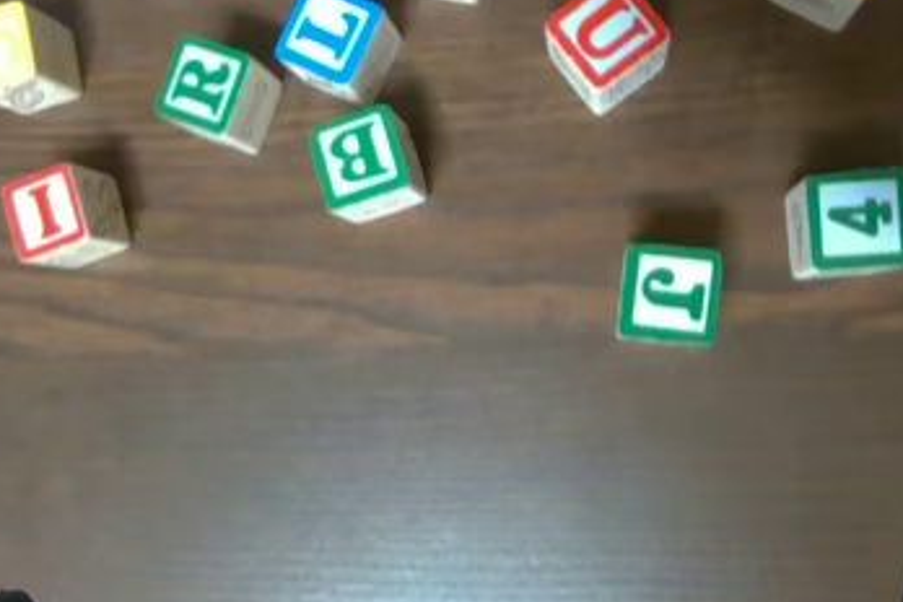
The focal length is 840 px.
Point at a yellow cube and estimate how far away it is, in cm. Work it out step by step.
Position in the image: (16, 45)
Endpoints: (7, 2), (29, 112)
Size in pixels = √((29 − 7)² + (112 − 2)²) = 112 px
Real size ≈ 4.1 cm
Depth = focal length × real size ÷ size in pixels = 840 × 4.1 ÷ 112 = 30.7 cm
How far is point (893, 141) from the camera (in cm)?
28.2
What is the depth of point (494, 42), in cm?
30.7
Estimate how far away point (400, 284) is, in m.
0.313
